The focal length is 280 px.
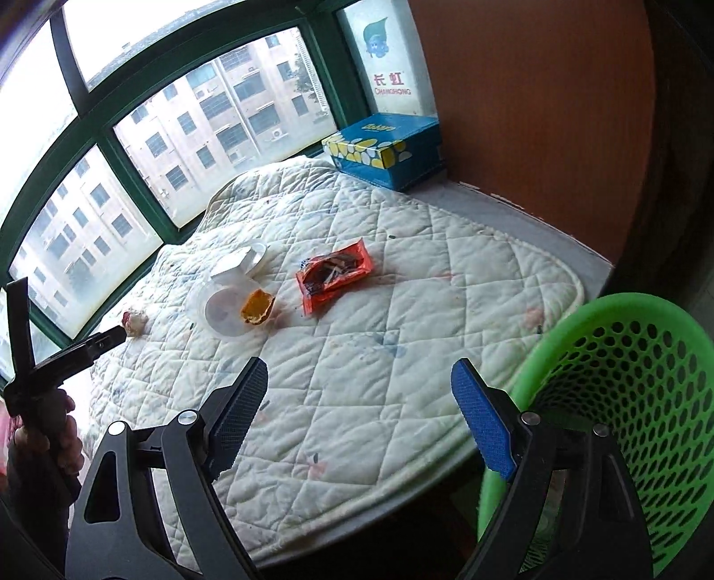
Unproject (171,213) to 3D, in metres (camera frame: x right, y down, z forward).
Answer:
(-0.524, -0.209, 0.616)

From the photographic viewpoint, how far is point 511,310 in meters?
0.232

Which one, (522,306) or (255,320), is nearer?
(522,306)

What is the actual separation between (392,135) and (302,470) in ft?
1.535

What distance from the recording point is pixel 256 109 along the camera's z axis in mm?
597

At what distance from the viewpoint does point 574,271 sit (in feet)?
0.776

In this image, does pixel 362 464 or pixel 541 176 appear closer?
pixel 362 464

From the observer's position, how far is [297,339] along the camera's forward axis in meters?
0.298

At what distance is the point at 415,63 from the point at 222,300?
0.889 metres

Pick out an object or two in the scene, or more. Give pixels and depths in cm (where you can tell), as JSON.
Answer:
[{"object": "white quilt", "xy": [379, 357], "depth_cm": 25.2}, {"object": "green perforated basket", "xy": [625, 423]}, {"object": "orange snack bag", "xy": [335, 275], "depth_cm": 31.6}]

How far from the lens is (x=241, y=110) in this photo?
57.5 centimetres

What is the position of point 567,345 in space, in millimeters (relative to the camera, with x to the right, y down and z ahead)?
(151, 41, 154)

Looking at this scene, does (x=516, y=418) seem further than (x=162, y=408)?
No

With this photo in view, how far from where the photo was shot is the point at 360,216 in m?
0.408

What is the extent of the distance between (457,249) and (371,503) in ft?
0.908

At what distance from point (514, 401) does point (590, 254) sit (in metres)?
0.237

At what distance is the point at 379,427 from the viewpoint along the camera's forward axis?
8.13 inches

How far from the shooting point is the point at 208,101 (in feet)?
1.675
